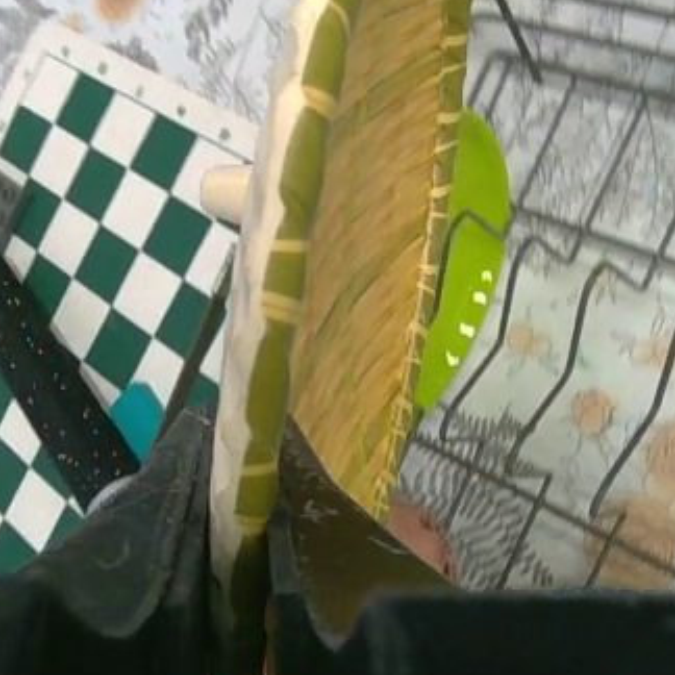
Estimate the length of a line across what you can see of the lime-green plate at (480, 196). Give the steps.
Physical size ≈ 11.0 cm
Opposite edges: (449, 386), (492, 130)
Apparent size = √((492 − 449)² + (386 − 130)²) = 260 px
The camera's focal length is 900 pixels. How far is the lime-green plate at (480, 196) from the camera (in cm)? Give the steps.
Depth = focal length × physical size ÷ apparent size = 900 × 11.0 ÷ 260 = 38.1 cm
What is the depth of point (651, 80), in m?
0.384
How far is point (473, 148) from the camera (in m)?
0.342
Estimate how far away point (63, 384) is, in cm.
49.6
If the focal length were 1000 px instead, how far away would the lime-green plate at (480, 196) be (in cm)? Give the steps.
Depth = focal length × physical size ÷ apparent size = 1000 × 11.0 ÷ 260 = 42.3 cm
